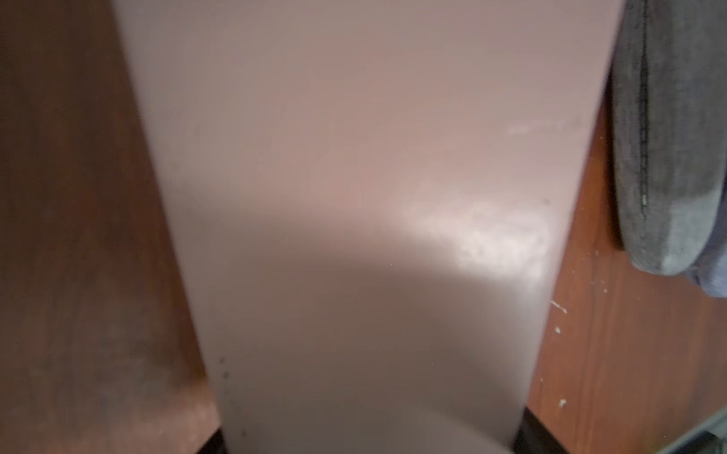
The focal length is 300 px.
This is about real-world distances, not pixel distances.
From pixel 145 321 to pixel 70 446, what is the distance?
4.4cm

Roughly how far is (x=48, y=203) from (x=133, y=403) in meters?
0.066

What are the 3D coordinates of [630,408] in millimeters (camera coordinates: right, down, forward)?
(222, 141, 237)

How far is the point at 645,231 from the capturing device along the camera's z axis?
6.15 inches

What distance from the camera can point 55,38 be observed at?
0.083 m

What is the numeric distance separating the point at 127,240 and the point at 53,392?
0.050m

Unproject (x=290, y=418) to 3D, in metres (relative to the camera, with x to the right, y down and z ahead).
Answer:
(-0.015, 0.039, 0.067)

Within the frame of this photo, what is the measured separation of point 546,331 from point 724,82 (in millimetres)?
149

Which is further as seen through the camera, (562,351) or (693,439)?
(693,439)

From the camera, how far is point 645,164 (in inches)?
5.69

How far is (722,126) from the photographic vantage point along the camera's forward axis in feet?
0.460

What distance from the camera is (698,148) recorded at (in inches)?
5.41

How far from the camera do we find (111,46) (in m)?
0.087

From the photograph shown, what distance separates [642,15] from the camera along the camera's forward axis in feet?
0.413

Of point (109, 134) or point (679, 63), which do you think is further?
point (679, 63)

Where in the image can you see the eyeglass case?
[353,182]

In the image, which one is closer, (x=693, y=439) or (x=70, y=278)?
(x=70, y=278)

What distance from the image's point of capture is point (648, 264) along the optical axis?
0.163 meters
